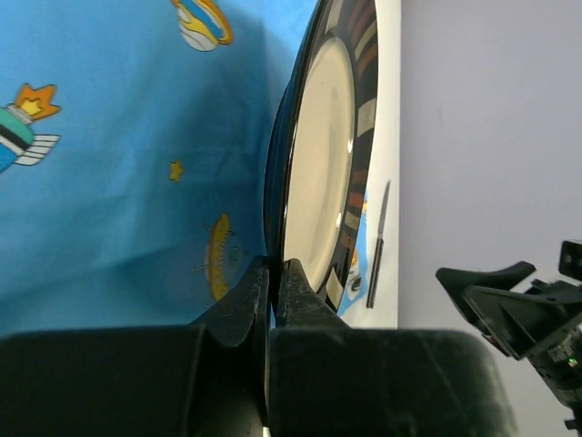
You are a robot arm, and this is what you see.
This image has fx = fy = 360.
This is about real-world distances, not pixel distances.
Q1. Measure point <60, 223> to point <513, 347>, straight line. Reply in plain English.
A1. The direct distance between point <60, 223> and point <513, 347> works out to 39.1 cm.

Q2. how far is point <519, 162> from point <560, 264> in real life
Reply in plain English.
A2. The vector from point <560, 264> to point <519, 162> has a length of 33.1 cm.

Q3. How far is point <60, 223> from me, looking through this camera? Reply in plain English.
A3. Point <60, 223> has a depth from the camera of 13.1 cm.

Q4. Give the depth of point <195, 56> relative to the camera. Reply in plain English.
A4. Measured from the camera, point <195, 56> is 19.1 cm away.

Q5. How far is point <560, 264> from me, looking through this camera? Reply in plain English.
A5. The distance from the camera to point <560, 264> is 41.0 cm.

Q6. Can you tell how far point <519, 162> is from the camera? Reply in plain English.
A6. The distance from the camera to point <519, 162> is 67.1 cm.

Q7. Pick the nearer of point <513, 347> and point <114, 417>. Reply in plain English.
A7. Checking point <513, 347> against point <114, 417>, the one with less depth is point <114, 417>.

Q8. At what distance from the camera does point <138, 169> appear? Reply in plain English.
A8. Along the camera's viewing axis, point <138, 169> is 16.1 cm out.

